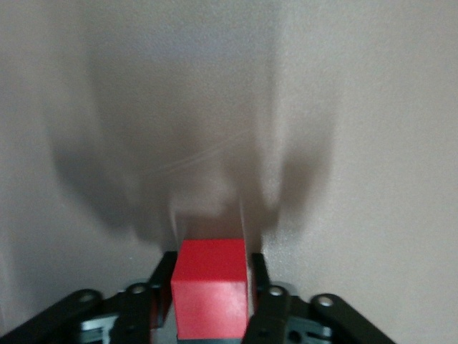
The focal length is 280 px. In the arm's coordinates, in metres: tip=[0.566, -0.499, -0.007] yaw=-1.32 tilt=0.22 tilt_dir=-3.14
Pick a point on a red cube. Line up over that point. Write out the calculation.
Red cube: at (211, 293)
Spot straight below the gripper: (213, 280)
Gap right in the picture ≈ 0.004 m
Gap up in the picture ≈ 0.023 m (measured in the arm's xy plane; from this camera angle, the point appears below the landing spot)
Picture right, in the arm's axes = (cos(yaw), sin(yaw)) = (cos(-1.32), sin(-1.32)) = (0.248, -0.969)
Picture up, in the arm's axes = (-sin(yaw), cos(yaw)) = (0.969, 0.248)
Move = gap right × picture right + gap up × picture up = 0.004 × (0.248, -0.969) + 0.023 × (0.969, 0.248) = (0.023, 0.002) m
New position = tip + move = (0.566, -0.499) + (0.023, 0.002) = (0.589, -0.497) m
Distance to move = √(0.023² + 0.002²) = 0.023 m
Already lined up (within 0.02 m)? 0.023 ≥ 0.02, so no
